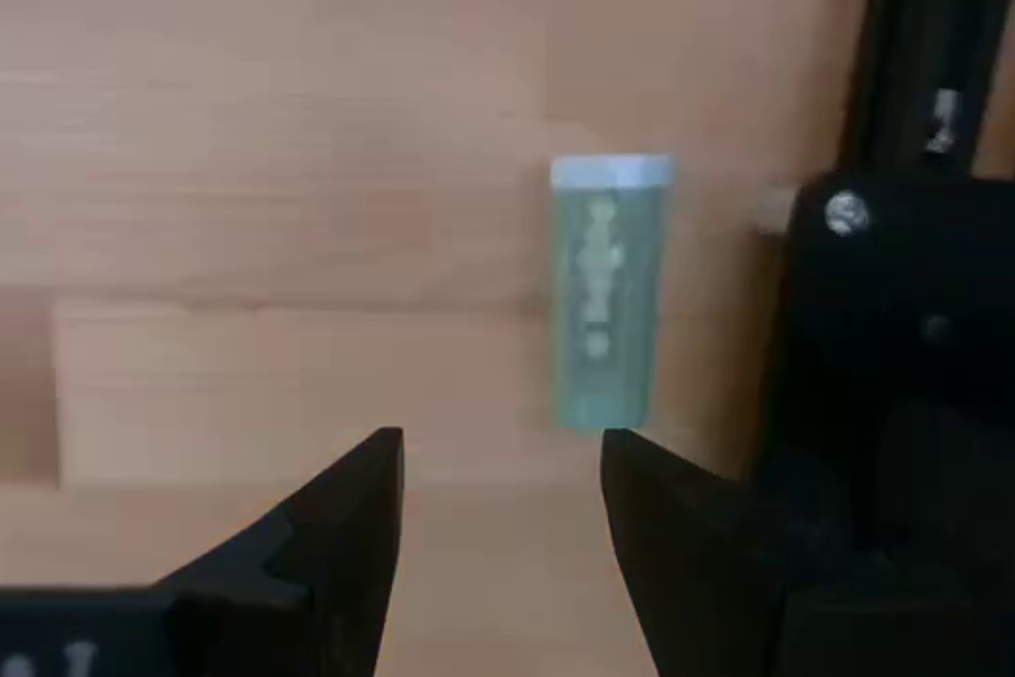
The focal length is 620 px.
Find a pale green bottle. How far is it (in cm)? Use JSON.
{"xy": [612, 287], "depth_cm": 14.5}
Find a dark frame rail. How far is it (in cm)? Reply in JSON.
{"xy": [910, 326], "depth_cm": 14.2}
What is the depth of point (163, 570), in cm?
15.9
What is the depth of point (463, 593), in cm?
17.2
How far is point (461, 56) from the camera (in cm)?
14.2
